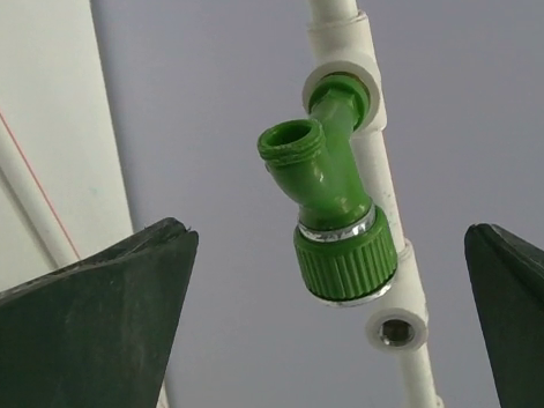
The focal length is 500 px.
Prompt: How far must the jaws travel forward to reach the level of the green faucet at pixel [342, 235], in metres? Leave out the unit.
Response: 0.011

